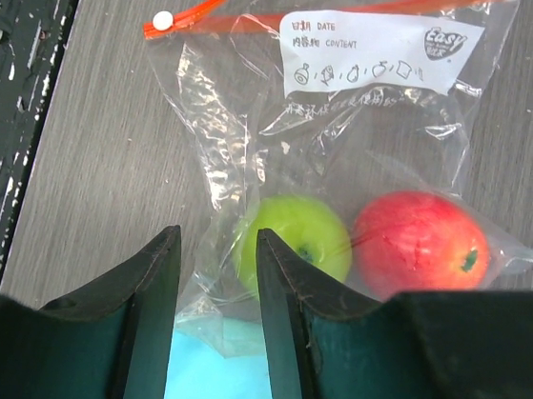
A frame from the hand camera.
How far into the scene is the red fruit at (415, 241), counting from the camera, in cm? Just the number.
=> 22
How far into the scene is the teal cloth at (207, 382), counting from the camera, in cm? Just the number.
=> 28
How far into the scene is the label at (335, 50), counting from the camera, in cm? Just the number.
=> 24
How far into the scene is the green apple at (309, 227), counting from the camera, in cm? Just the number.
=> 23
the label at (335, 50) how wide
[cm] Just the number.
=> 4
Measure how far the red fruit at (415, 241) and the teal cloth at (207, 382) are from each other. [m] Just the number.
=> 0.18
